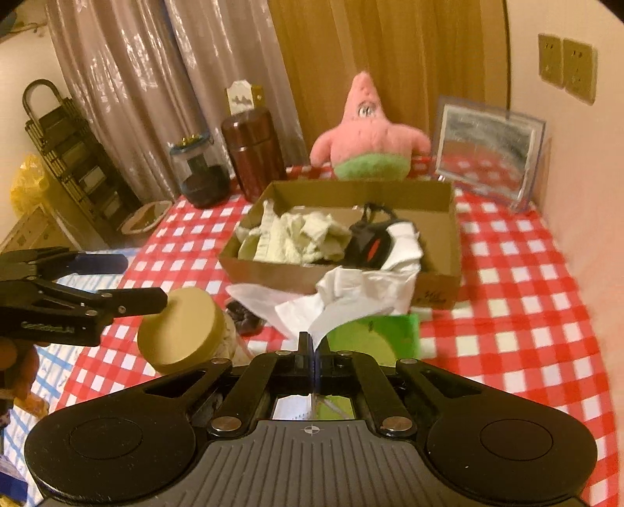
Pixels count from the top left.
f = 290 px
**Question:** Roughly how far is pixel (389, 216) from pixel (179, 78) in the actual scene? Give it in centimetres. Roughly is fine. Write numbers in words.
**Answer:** one hundred fifty-two centimetres

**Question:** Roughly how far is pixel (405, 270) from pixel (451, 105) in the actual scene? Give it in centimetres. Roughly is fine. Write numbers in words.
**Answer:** thirty-six centimetres

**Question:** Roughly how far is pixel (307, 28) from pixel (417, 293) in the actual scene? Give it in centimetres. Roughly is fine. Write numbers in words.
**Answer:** fifty-six centimetres

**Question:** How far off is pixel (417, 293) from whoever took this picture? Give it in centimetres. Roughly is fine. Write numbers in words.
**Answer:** thirty-four centimetres

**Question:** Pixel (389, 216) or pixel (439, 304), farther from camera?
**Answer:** pixel (389, 216)

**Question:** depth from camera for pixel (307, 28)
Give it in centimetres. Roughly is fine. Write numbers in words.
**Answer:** forty-six centimetres

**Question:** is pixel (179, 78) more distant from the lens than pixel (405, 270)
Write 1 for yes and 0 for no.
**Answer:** 1

